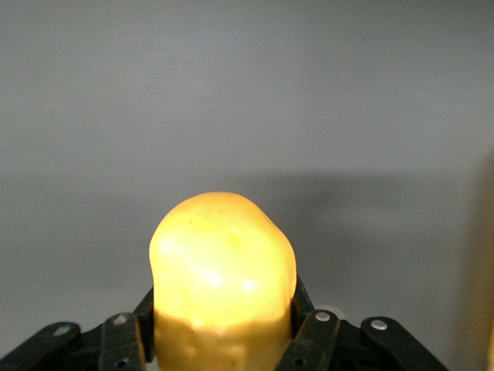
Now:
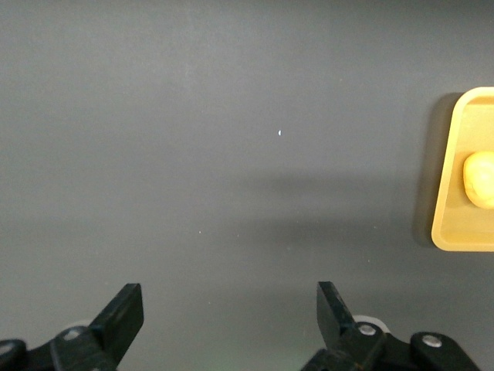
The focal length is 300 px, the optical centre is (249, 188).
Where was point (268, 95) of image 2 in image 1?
[203, 143]
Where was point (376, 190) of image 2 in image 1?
[394, 299]
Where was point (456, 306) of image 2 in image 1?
out of view
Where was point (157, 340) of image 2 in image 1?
out of view
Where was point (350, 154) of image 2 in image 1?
[349, 242]
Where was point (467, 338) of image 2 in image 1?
out of view
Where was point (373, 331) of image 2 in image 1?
on the gripper
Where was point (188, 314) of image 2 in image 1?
out of view
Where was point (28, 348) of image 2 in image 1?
on the gripper
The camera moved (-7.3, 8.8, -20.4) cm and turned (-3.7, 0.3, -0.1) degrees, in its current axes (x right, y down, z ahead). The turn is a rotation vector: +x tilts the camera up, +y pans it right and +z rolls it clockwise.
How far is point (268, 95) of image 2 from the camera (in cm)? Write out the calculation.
In image 1: (203, 143)
Lens distortion: small
With the camera's turn undone = (203, 143) rotated by (3.7, -0.3, 0.1) degrees = (201, 123)
Disparity in x = 201 - 268 = -67 px
Pixels from centre = 201 - 249 = -48 px
Depth = (focal length * move right - pixels from centre * move ahead) / disparity = (300 * (-7.3) - (-48) * (-20.4)) / (-67) = (-2190 - 979.2) / (-67) = -3169.2 / (-67) = 47.3 cm
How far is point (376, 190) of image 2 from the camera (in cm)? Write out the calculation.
In image 1: (394, 299)
Lens distortion: small
With the camera's turn undone = (394, 299) rotated by (3.7, -0.3, 0.1) degrees = (389, 277)
Disparity in y = 277 - 190 = 87 px
Pixels from centre = 277 - 188 = 89 px
Depth = (focal length * move down - pixels from centre * move ahead) / disparity = (300 * 8.8 - 89 * (-20.4)) / 87 = (2640 - (-1815.6)) / 87 = 4455.6 / 87 = 51.2 cm
